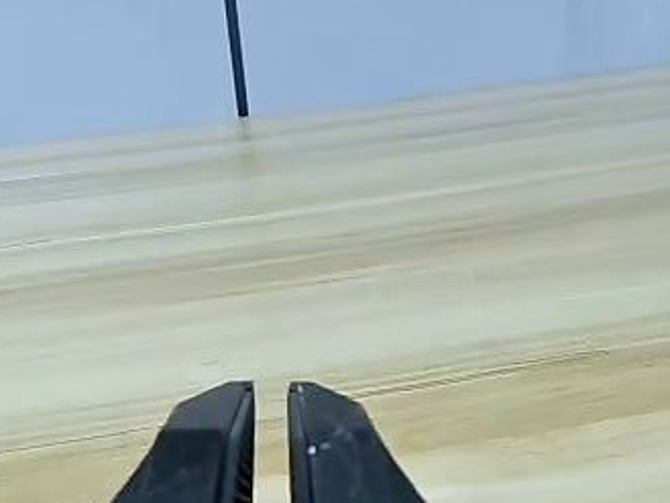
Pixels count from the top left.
> What distance separates pixel column 339, row 432 from the camera? No need to be exact.
Approximately 7 cm
> Of pixel column 322, row 231 and pixel column 159, row 277, which lies nearer to the camera?
Pixel column 159, row 277
> Please determine how far apart pixel column 11, row 337 and pixel column 339, row 432 are. No need to be exact.
Approximately 26 cm
> Can you tell me which is farther away, pixel column 70, row 235 or pixel column 37, row 271?
Pixel column 70, row 235
